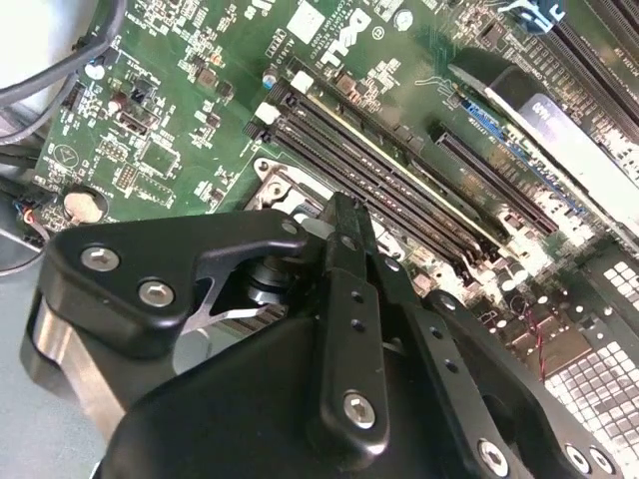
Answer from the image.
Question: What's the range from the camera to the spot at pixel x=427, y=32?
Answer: Approximately 174 millimeters.

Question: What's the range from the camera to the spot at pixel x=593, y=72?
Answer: Approximately 181 millimeters.

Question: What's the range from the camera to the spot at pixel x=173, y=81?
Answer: Approximately 187 millimeters.

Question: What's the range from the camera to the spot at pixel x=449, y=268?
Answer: Approximately 248 millimeters.

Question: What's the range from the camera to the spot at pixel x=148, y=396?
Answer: Approximately 58 millimeters.

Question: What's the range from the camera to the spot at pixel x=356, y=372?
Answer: Approximately 70 millimeters.

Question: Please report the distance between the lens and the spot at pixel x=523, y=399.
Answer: Roughly 89 millimeters from the viewpoint.

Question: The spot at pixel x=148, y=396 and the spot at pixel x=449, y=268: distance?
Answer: ~218 millimeters

